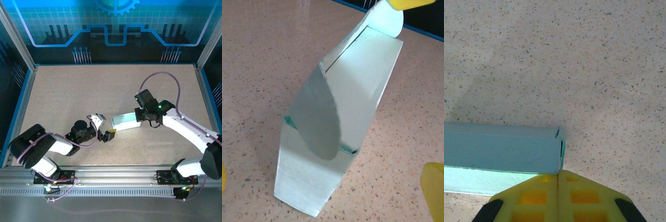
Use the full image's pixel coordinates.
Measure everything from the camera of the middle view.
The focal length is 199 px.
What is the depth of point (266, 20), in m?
0.451
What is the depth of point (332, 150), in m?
0.097
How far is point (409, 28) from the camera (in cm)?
60.4
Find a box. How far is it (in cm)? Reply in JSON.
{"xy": [360, 89], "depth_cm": 12.5}
